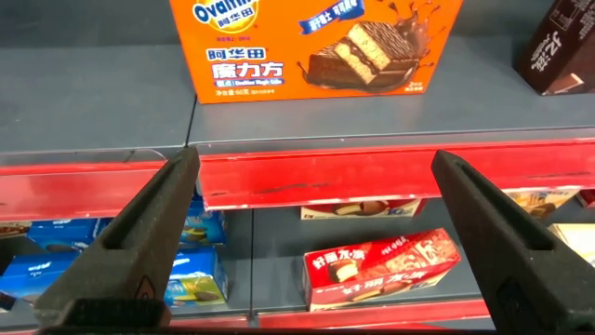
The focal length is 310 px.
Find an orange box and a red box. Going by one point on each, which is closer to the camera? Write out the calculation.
Orange box: pixel (273, 49), depth ~ 19.8 cm
Red box: pixel (356, 273), depth ~ 43.6 cm
Compare the depths: 19.8 < 43.6
Closer: orange box
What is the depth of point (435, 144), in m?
0.213
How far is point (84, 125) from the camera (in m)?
0.214
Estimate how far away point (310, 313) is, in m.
0.493
